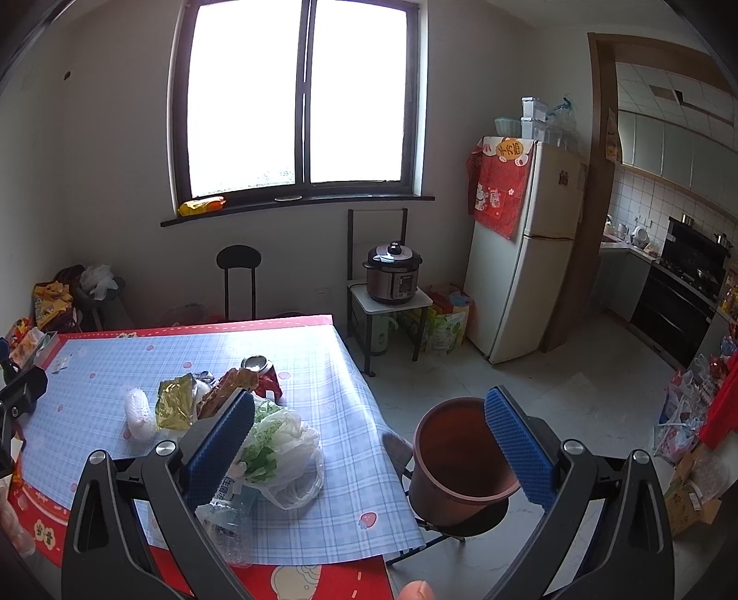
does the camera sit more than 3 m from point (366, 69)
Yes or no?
No.
